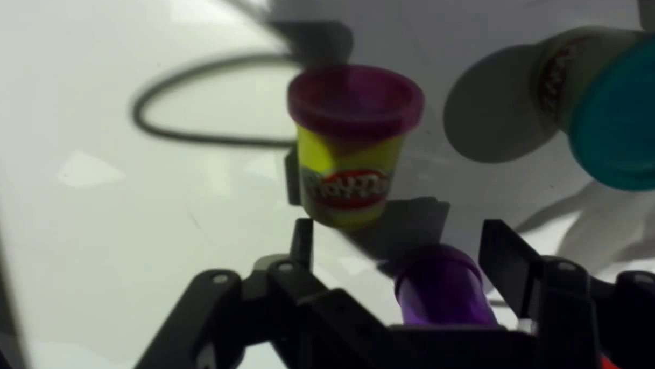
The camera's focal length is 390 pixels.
Say which is more distant from the camera: the spot at pixel (x=235, y=95) or the spot at pixel (x=627, y=237).
A: the spot at pixel (x=235, y=95)
B: the spot at pixel (x=627, y=237)
Answer: B
Is the spot at pixel (x=594, y=208) nearer than 5 inches to the camera or not?
A: Yes
B: No
Answer: B
The spot at pixel (x=283, y=196) and the spot at pixel (x=27, y=282): how much farther off is the second one?
A: 2.2 inches
B: 1.5 inches
C: 0.7 inches
D: 1.0 inches
Answer: B
